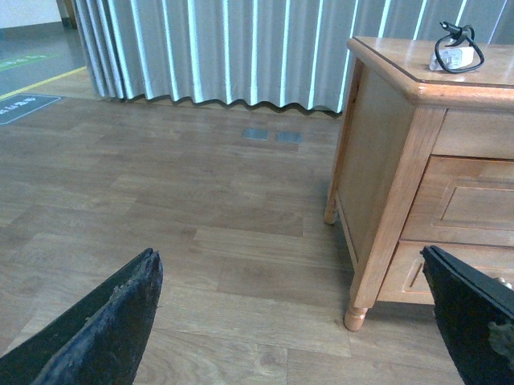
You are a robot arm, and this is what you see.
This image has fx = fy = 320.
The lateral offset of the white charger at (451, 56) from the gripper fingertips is 24 cm to the right.
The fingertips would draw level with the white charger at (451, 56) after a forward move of 36 cm.
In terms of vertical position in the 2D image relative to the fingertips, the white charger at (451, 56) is further up.
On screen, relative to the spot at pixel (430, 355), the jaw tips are higher.
